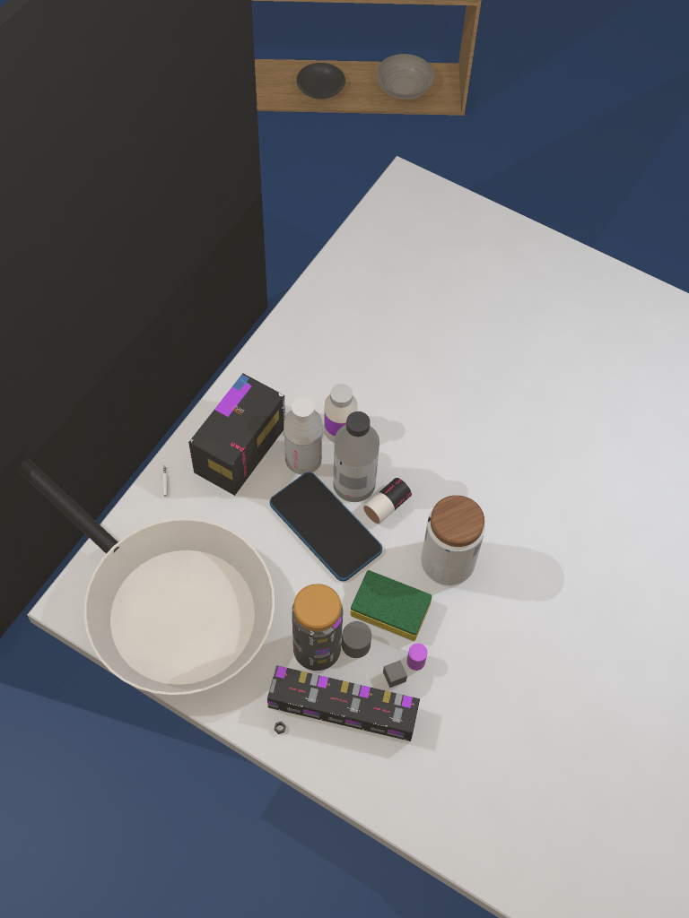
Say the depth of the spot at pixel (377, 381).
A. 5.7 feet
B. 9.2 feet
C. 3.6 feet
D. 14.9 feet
A
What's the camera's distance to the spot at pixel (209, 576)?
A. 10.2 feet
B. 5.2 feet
B
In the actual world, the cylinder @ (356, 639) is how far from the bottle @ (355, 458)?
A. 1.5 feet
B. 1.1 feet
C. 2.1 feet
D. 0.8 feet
D
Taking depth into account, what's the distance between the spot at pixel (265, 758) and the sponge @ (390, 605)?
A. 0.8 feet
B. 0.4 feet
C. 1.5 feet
A
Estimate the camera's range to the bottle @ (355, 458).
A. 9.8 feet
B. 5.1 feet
B
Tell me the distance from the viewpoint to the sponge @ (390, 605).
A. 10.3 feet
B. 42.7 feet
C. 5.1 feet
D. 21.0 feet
C
